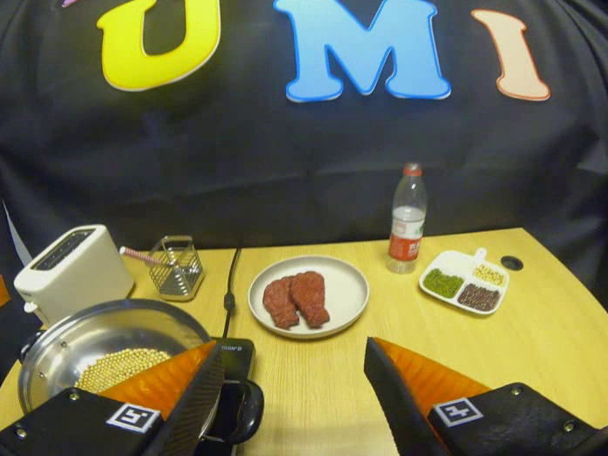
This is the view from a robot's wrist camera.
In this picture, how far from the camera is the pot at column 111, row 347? 28.4 cm
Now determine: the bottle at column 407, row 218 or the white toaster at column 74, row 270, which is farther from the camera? the bottle
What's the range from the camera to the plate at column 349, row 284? 49.2 cm
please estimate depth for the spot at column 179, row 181 56.8 cm
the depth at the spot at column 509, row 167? 54.1 cm
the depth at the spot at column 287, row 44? 44.1 cm
